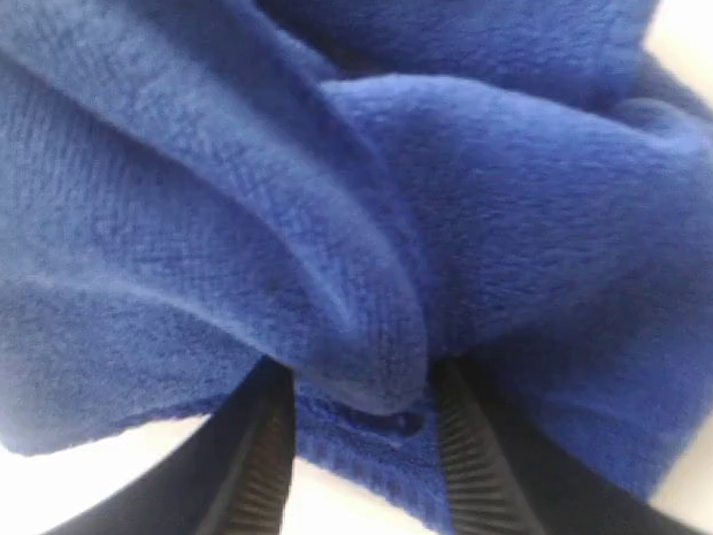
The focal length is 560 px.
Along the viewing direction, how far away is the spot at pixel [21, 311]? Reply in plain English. From where the picture was taken, the spot at pixel [21, 311] is about 115 mm away.
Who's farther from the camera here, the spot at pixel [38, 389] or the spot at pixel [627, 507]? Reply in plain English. For the spot at pixel [38, 389] versus the spot at pixel [627, 507], the deeper object is the spot at pixel [38, 389].
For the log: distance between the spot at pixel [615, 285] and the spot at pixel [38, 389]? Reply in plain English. distance from the spot at pixel [615, 285] to the spot at pixel [38, 389] is roughly 119 mm
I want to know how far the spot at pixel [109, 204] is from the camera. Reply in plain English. The spot at pixel [109, 204] appears at a camera distance of 94 mm.
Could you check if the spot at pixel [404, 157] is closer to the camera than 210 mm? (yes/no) Yes
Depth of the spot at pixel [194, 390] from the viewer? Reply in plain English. The camera is separated from the spot at pixel [194, 390] by 126 mm.
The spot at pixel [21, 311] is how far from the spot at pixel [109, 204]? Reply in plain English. A string stretched from the spot at pixel [109, 204] to the spot at pixel [21, 311] would measure 38 mm.
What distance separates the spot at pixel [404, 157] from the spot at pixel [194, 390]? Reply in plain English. The actual distance between the spot at pixel [404, 157] and the spot at pixel [194, 390] is close to 70 mm.
